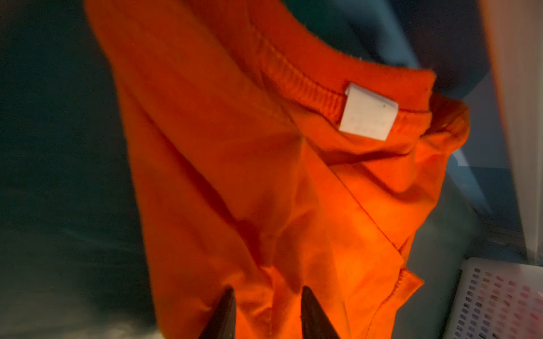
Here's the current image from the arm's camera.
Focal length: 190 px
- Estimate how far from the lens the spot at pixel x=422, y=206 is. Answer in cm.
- It's 14.6 cm away.
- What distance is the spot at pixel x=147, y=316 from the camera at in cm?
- The camera is 8.6 cm from the spot at pixel x=147, y=316.
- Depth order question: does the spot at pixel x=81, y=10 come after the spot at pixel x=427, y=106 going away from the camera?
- no
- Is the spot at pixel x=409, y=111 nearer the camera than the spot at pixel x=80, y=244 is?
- no
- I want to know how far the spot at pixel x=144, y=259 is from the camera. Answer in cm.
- The depth is 8.2 cm.
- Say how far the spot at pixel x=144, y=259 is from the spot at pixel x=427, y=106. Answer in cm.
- They're about 15.8 cm apart.
